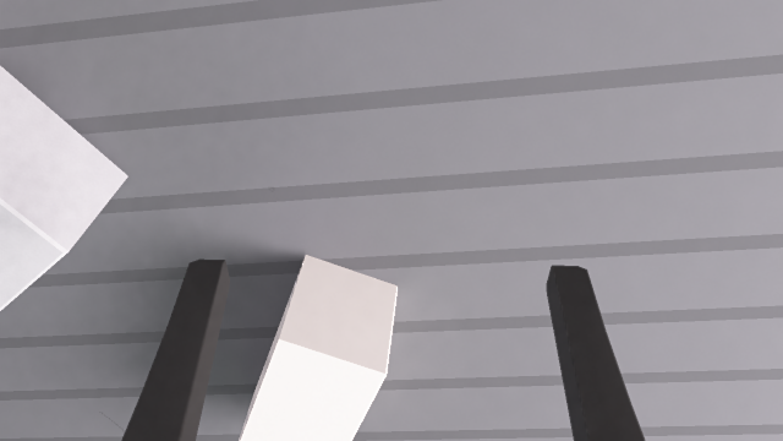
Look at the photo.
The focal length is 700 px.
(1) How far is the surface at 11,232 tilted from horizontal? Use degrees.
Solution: 0
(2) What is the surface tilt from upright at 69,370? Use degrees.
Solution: 90
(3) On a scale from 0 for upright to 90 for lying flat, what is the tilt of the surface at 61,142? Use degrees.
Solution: 0
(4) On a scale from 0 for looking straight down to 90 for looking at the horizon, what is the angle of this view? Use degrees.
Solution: 34
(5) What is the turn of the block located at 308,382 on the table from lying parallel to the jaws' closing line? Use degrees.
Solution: 71
